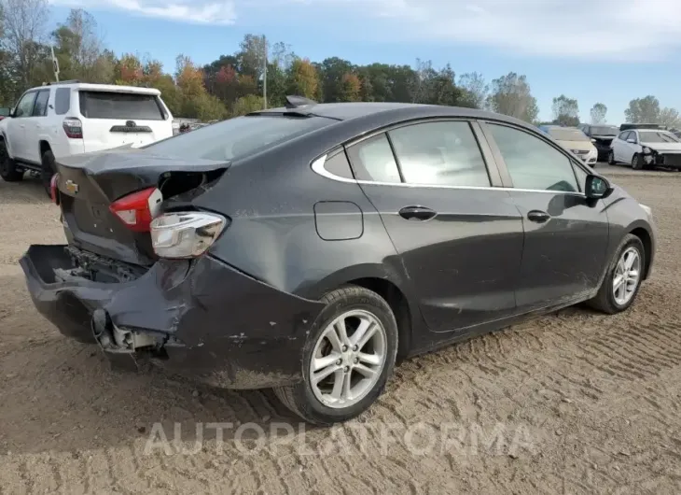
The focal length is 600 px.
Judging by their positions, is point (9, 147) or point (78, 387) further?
point (9, 147)

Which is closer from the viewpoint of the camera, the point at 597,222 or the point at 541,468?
the point at 541,468

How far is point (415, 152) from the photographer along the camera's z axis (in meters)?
3.40

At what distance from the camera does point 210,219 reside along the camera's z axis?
102 inches

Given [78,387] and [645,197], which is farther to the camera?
[645,197]

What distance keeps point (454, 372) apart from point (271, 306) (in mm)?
1536

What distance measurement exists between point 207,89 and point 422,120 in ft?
258

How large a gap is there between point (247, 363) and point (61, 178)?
162 centimetres

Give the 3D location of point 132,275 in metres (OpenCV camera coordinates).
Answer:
(-0.99, 0.14, 2.86)

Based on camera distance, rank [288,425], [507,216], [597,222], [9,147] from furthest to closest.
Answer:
[9,147]
[597,222]
[507,216]
[288,425]

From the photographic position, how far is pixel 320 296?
280cm

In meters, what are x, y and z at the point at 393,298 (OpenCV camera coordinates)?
(0.28, 0.27, 3.22)

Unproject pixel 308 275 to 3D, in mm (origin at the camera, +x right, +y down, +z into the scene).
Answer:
(-147, 130, 2750)

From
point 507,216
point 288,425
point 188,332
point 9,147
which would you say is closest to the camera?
point 188,332

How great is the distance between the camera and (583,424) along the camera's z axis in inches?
123

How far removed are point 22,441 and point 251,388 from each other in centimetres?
114

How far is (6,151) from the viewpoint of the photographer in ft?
39.9

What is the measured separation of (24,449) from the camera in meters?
2.80

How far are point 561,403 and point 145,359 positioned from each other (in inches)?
87.9

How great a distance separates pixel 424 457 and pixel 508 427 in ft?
1.78

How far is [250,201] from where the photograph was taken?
8.87ft

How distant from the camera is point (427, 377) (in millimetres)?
3617

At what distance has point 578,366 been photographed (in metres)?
3.86
